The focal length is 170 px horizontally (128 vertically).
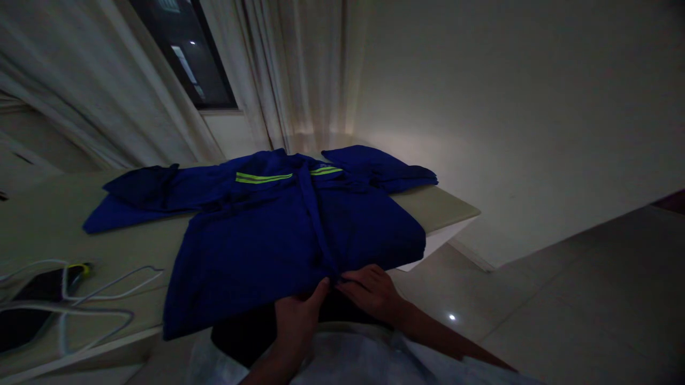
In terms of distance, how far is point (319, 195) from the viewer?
0.580m

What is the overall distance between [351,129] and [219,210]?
160.2 centimetres

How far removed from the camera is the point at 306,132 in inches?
59.55

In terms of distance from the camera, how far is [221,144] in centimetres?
134.5

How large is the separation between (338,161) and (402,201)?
38.7 cm

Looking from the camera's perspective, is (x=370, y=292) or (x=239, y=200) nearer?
(x=370, y=292)

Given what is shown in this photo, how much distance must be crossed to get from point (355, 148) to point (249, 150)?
3.284 feet

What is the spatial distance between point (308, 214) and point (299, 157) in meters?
0.409

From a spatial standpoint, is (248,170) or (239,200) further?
(248,170)

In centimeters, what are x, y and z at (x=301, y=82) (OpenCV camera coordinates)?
(-27.2, -103.7, 124.7)

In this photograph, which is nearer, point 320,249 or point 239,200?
point 320,249

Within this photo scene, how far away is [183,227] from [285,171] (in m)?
0.395

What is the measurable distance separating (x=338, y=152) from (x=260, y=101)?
875 mm

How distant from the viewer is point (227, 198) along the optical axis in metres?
0.521

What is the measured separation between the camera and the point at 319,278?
1.076 ft

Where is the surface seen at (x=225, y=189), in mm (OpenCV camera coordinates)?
(-369, 8, 549)

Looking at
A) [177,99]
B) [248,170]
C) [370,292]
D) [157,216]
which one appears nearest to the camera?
[370,292]

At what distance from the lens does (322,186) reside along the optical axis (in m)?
0.619

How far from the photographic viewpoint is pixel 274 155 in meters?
0.714

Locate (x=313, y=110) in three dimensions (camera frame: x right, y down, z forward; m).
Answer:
(-0.209, -0.875, 1.428)

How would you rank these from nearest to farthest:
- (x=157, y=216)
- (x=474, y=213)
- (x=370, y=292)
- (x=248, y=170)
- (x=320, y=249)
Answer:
1. (x=370, y=292)
2. (x=320, y=249)
3. (x=157, y=216)
4. (x=474, y=213)
5. (x=248, y=170)

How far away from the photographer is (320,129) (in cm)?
157.4

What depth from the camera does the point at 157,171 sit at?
23.41 inches
